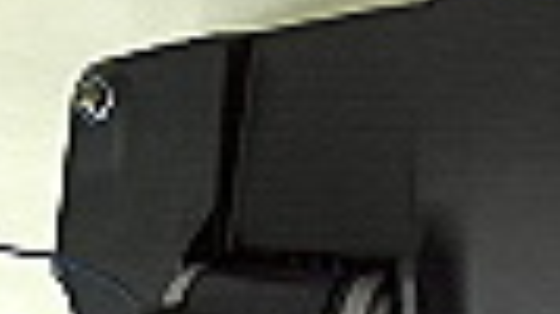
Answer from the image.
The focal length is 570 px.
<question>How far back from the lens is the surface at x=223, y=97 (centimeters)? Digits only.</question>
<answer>58.6</answer>
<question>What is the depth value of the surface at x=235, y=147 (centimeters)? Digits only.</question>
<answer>59.2</answer>
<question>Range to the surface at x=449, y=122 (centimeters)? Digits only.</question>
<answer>46.5</answer>
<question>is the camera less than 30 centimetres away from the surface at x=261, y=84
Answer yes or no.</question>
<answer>No.</answer>
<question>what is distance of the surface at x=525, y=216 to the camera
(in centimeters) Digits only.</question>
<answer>44.1</answer>
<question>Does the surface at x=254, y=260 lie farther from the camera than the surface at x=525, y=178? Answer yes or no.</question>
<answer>Yes.</answer>
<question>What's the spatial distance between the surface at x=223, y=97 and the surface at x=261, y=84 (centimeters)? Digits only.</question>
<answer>4.9</answer>
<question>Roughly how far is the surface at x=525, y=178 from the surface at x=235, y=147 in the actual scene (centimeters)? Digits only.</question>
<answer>27.1</answer>
